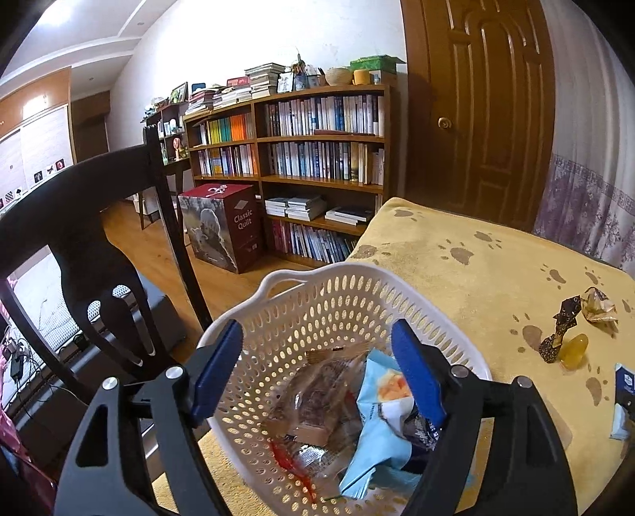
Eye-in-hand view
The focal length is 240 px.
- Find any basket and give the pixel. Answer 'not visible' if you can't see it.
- column 345, row 301
